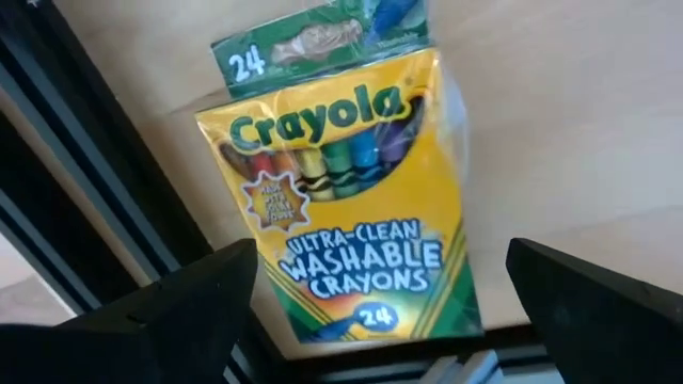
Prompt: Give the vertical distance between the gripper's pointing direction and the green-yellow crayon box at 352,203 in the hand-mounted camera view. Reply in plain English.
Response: Aligning the fingers with the green-yellow crayon box at 352,203, as seen in the wrist camera, takes a vertical move of 1.5 cm up.

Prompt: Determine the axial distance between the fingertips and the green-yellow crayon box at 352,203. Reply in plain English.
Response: The gripper's remaining advance to be level with the green-yellow crayon box at 352,203 is 0.6 cm.

